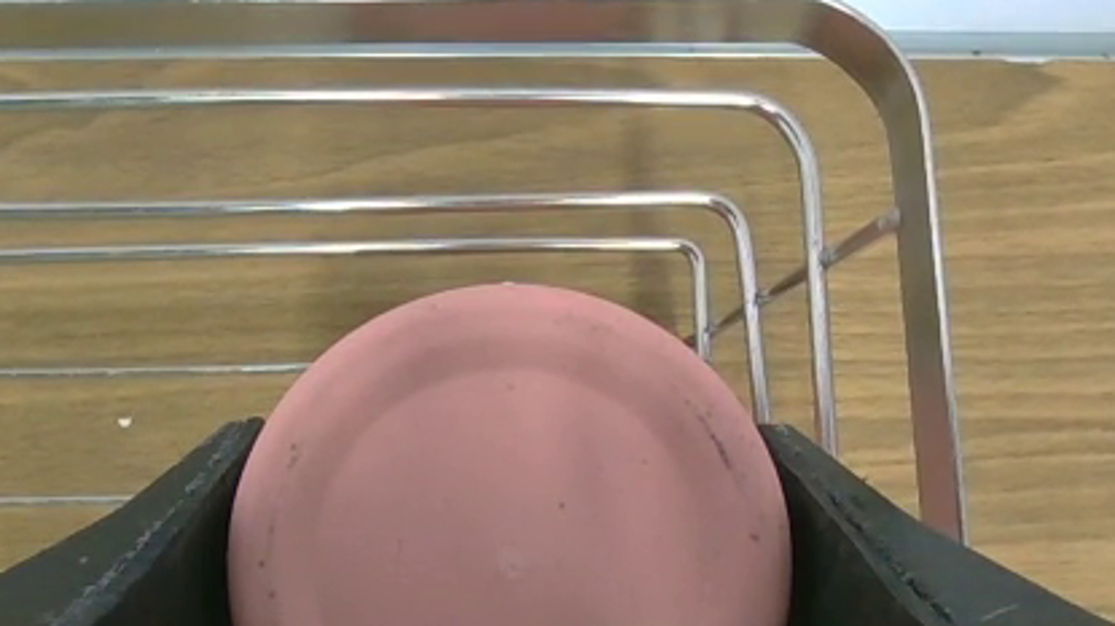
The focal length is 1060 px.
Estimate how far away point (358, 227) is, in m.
0.293
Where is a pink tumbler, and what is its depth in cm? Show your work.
Position in the image: (509, 565)
Endpoints: (229, 566), (791, 566)
Size in the image = 791 - 229 = 562 px
Real size: about 6.0 cm
Distance = focal length * real size / size in the image = 1060 * 6.0 / 562 = 11.3 cm
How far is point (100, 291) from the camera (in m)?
0.288
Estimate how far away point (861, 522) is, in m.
0.101
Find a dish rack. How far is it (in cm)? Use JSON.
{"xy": [904, 202], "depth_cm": 17.2}
